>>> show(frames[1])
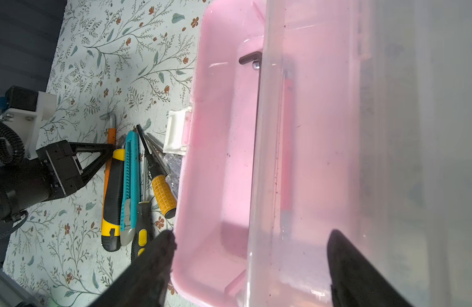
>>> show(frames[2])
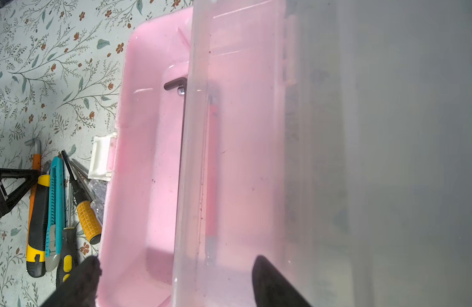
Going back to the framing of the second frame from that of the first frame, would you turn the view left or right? right
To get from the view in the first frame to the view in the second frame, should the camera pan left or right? right
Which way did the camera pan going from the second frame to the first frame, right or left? left
